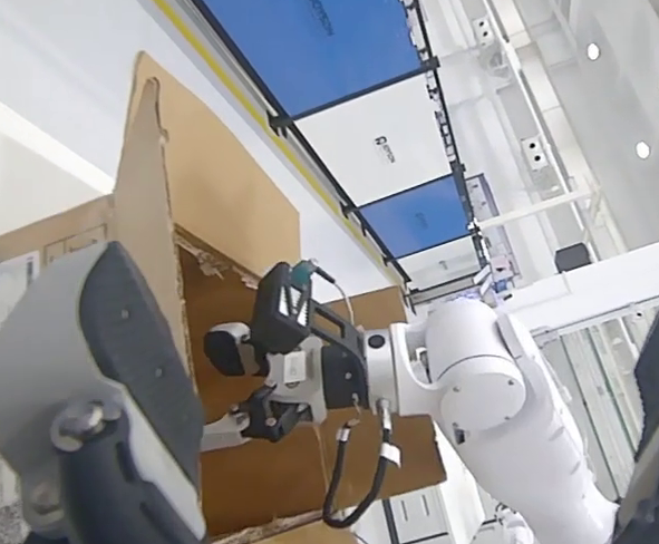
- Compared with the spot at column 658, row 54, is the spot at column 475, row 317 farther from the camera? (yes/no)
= no
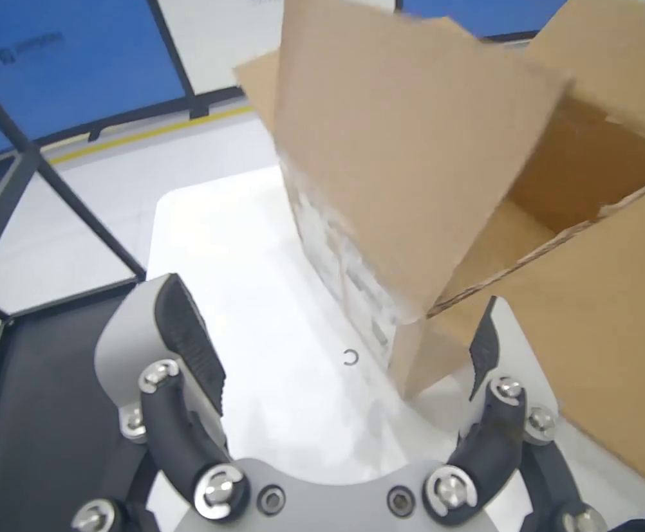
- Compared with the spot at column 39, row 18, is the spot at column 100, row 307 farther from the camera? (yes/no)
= no
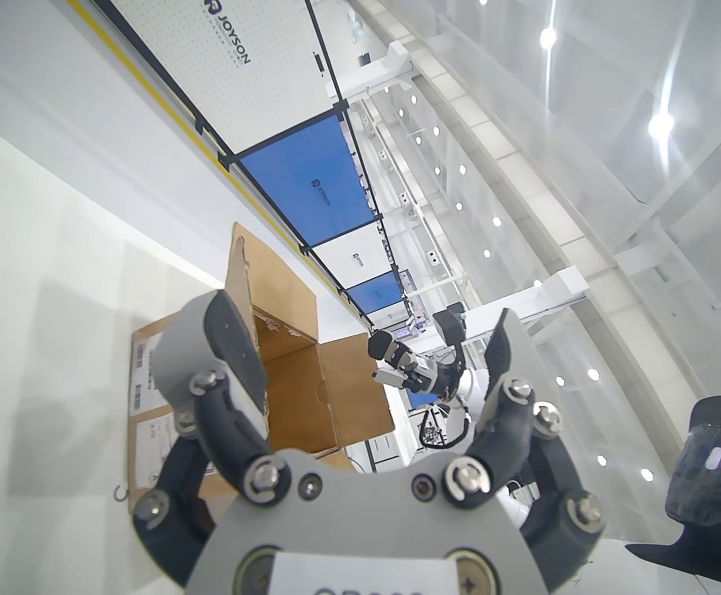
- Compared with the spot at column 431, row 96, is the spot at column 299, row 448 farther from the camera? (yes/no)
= no
